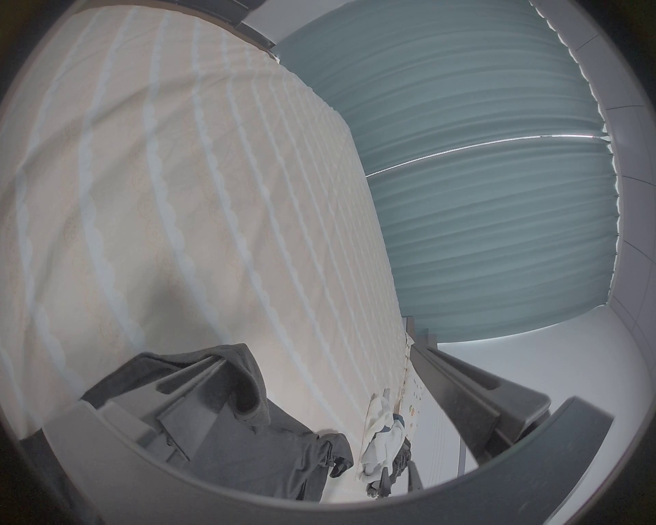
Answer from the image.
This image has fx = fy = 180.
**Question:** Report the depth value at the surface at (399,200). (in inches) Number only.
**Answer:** 49.2

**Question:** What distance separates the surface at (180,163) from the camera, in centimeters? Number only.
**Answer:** 14.9

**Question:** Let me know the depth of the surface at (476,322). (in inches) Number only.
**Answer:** 51.9

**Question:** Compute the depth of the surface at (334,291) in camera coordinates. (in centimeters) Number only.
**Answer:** 41.6

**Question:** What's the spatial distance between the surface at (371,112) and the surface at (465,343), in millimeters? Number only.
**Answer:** 2213

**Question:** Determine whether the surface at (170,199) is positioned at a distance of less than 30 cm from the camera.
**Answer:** yes

